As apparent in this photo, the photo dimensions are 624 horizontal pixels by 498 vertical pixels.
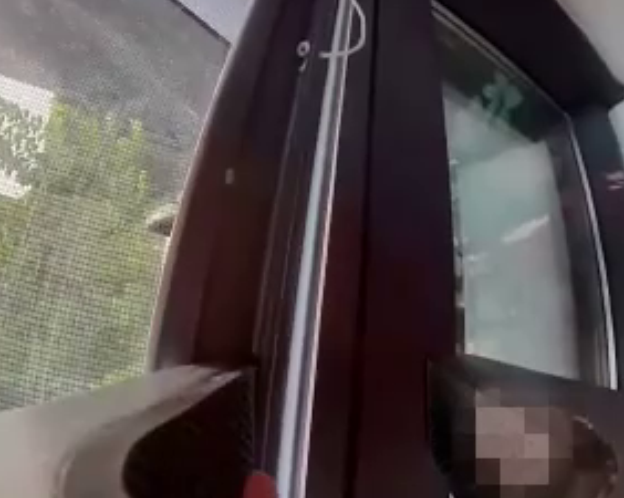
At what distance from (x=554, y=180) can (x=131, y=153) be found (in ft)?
2.519

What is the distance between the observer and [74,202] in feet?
1.208

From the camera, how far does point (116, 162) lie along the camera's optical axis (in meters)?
0.408

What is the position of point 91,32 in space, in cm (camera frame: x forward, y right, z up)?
(36.8, -31.6, 28.4)

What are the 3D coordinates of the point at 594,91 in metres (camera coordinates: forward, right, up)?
(0.505, 0.590, 0.314)

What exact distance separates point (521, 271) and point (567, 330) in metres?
0.146

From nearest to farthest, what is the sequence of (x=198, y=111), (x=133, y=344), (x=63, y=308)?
(x=63, y=308) < (x=133, y=344) < (x=198, y=111)

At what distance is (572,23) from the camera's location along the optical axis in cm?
37.8

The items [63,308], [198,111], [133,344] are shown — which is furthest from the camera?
[198,111]

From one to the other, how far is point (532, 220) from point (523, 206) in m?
0.033

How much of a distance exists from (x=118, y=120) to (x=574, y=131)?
2.768ft

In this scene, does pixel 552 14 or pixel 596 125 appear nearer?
pixel 552 14

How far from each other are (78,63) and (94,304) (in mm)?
309

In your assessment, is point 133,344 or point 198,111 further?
point 198,111

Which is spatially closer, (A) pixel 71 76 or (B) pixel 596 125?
(A) pixel 71 76

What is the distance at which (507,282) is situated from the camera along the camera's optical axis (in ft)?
1.751

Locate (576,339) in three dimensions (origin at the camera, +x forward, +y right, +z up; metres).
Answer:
(0.503, 0.471, -0.184)

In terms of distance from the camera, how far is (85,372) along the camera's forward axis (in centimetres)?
36.9

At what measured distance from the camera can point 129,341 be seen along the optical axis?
415mm

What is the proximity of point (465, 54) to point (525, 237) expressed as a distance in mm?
364

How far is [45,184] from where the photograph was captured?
1.122ft

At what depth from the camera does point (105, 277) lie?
1.299 ft

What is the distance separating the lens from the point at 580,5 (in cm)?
34.5
